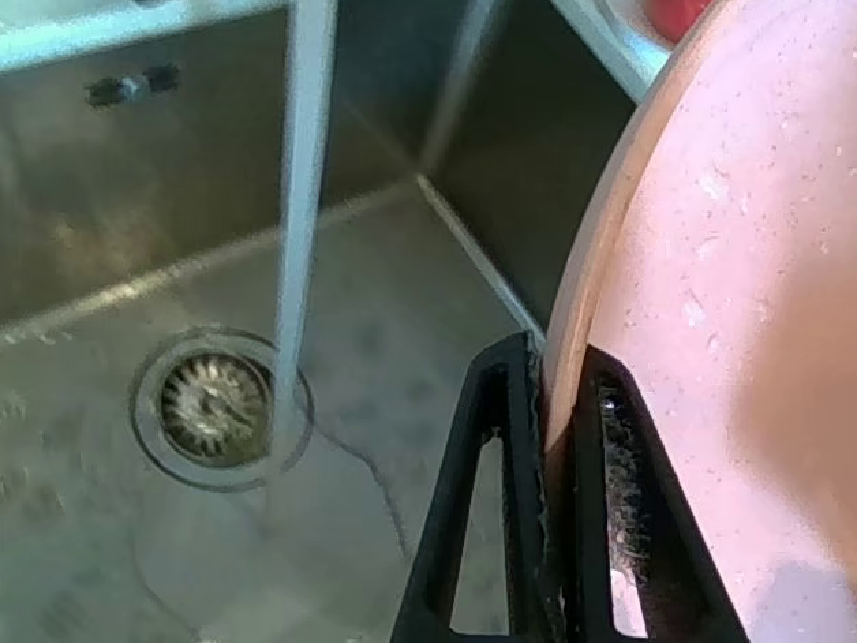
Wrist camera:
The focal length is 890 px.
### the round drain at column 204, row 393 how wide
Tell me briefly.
Somewhere near 0.084 meters.

